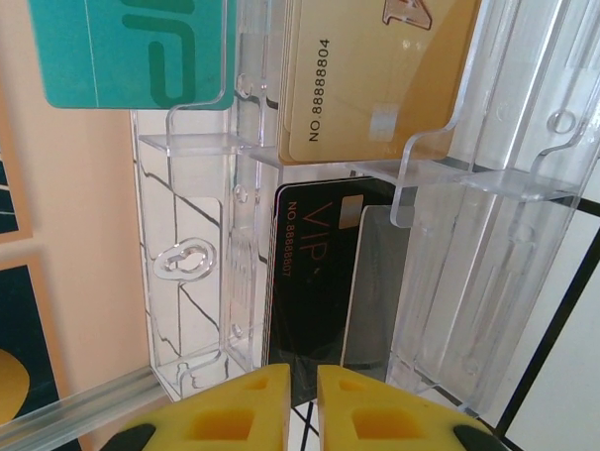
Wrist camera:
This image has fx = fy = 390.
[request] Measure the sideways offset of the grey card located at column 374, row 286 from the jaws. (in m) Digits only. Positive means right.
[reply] +0.025
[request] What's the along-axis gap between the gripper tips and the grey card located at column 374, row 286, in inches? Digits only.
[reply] 1.9
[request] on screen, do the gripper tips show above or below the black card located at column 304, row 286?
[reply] below
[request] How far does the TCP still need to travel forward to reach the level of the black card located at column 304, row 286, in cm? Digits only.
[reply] 3.6
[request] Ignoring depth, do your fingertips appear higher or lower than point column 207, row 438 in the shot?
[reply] higher
